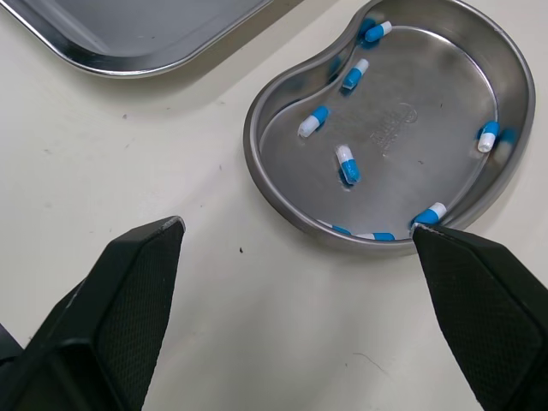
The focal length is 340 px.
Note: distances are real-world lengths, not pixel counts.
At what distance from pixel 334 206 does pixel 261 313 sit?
6.1 cm

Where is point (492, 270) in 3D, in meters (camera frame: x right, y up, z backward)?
(0.043, -0.012, -0.067)

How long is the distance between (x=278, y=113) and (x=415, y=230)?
10.1 centimetres

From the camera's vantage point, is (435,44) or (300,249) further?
(435,44)

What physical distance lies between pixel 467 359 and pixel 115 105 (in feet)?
0.614

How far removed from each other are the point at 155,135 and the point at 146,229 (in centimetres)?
10.7

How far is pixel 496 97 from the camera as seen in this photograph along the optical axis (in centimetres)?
20.0

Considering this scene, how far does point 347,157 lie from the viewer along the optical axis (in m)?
0.173

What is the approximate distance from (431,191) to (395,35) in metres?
0.106

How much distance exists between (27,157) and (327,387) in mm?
176

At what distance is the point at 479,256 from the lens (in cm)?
7.1

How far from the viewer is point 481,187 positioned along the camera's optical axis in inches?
6.69

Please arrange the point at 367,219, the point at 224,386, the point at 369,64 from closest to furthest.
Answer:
1. the point at 224,386
2. the point at 367,219
3. the point at 369,64

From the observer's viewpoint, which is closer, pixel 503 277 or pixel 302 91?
pixel 503 277

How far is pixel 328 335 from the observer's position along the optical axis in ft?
0.484

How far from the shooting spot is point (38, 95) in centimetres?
17.5

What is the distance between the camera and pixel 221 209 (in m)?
0.165

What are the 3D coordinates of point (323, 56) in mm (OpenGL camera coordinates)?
(25, 79, -174)

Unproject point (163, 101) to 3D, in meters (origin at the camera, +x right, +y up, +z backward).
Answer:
(-0.061, 0.058, -0.182)

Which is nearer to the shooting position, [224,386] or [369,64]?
[224,386]

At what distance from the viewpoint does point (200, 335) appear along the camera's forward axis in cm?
14.1

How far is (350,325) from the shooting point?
0.150m

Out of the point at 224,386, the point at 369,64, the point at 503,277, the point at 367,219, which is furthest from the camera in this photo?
the point at 369,64
